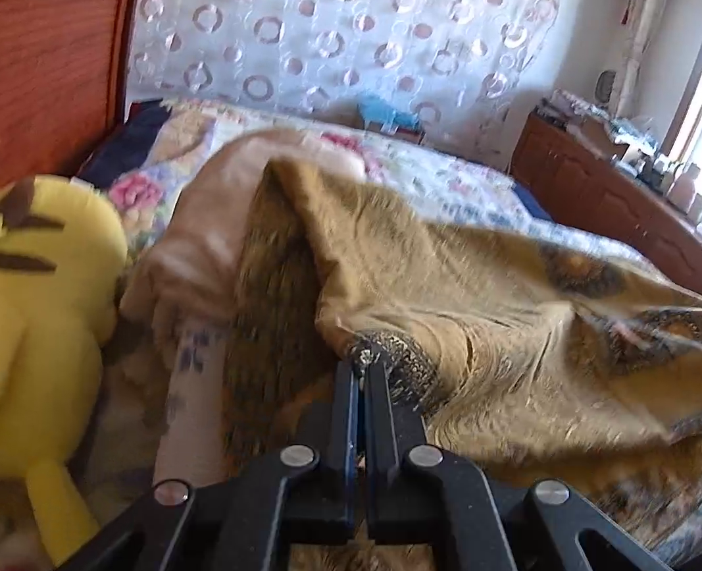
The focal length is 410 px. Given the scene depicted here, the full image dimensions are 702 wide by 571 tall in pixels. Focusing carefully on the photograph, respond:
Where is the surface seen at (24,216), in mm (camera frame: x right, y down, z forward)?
(-368, -73, 340)

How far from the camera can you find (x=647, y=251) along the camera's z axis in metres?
1.312

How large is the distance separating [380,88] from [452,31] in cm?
49.9

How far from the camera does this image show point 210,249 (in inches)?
9.50

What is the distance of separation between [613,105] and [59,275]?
243.8 cm

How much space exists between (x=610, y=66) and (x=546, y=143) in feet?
2.352

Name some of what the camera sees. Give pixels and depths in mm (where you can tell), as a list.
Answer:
- mustard-gold patterned cloth [529, 335]: 259 mm
- beige pillow [214, 236]: 252 mm
- wooden headboard [23, 32]
- yellow plush toy [3, 309]

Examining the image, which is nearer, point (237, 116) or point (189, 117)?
point (189, 117)

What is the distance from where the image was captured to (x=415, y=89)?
1933 millimetres

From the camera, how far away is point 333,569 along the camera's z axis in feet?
0.471

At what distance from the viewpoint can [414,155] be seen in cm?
141.1

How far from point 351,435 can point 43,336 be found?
344 millimetres

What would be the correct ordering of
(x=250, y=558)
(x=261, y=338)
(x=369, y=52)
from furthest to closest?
(x=369, y=52) > (x=261, y=338) > (x=250, y=558)

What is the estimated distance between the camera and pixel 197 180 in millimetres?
322

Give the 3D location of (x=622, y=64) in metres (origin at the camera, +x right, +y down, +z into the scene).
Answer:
(1.489, -1.202, 1.606)

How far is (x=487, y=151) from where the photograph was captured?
7.152ft

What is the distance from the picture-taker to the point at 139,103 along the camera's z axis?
1.109 m

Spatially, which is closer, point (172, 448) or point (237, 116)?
point (172, 448)
